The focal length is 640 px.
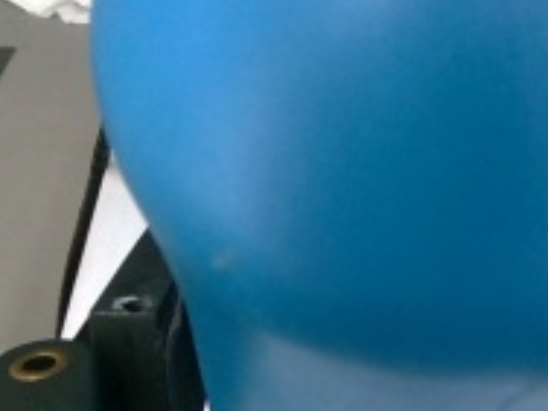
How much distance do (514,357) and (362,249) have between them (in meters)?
0.015

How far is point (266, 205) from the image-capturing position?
47mm

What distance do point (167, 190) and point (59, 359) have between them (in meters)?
0.033

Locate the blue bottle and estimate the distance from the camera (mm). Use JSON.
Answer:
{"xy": [479, 112], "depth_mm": 43}

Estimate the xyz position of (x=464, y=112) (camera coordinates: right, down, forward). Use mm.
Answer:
(13, -6, 43)

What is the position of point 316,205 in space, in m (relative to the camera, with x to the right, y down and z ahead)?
(0.003, 0.000, 0.046)

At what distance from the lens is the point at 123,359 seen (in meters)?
0.075

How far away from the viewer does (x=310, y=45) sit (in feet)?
0.146

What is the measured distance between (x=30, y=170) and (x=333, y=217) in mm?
1409

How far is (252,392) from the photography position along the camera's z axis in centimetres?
6.2

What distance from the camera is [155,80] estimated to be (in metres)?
0.050

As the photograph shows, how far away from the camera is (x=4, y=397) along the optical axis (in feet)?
0.217

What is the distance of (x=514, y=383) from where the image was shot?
0.163ft

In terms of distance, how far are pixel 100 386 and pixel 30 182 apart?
1.347m

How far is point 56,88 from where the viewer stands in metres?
1.547
